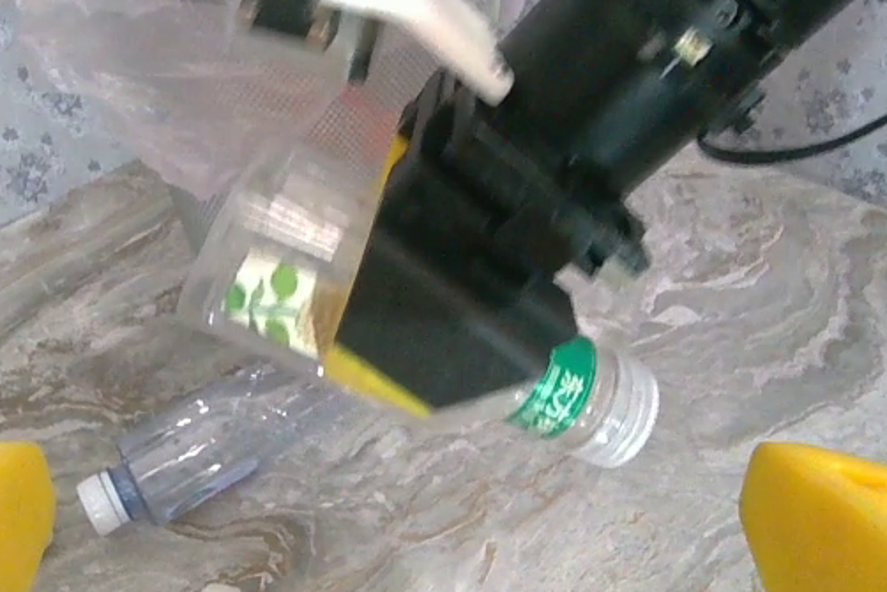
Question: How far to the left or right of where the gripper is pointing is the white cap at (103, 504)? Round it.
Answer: Approximately 16 cm to the left.

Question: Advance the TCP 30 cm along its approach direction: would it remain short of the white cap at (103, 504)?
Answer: nope

